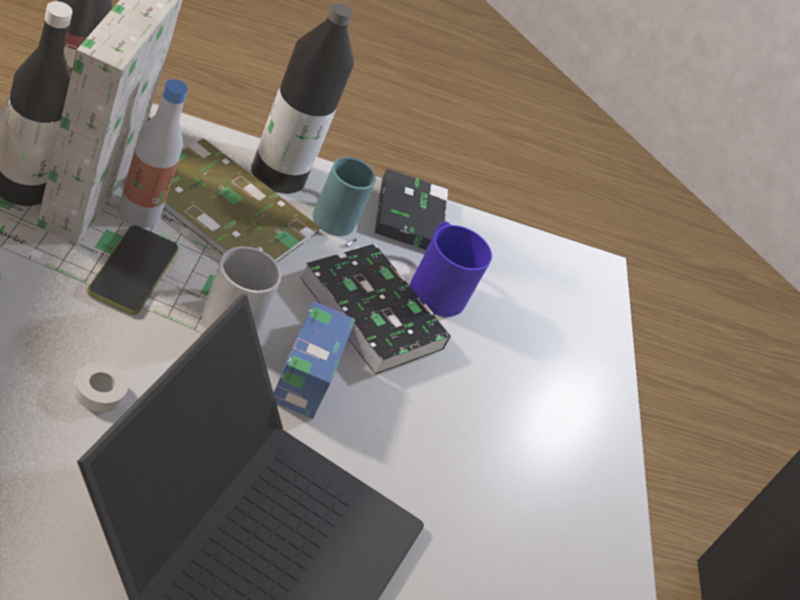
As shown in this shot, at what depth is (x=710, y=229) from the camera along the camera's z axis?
3978 millimetres

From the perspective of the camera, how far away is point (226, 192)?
6.325 feet

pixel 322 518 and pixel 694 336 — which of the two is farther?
pixel 694 336

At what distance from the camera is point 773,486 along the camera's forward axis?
2796 mm

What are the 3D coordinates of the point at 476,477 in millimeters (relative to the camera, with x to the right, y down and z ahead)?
(101, 235, 1741)

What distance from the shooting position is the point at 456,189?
12.036ft

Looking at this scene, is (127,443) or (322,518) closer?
(127,443)

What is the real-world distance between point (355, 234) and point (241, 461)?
1.685 ft

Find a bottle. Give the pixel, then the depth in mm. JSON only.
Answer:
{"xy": [35, 113], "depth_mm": 1674}

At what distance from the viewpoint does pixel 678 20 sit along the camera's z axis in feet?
12.92

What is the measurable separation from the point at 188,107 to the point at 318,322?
6.271ft

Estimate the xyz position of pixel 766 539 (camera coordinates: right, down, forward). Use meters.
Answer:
(0.769, 0.502, 2.759)

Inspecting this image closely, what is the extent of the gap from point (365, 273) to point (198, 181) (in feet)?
0.92

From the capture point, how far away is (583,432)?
1.87 meters

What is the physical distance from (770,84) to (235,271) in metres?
2.47

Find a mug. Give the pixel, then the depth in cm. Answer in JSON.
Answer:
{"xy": [246, 275], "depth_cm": 176.8}

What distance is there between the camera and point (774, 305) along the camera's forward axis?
3.83m

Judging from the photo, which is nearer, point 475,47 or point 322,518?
point 322,518

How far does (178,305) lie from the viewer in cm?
176.1
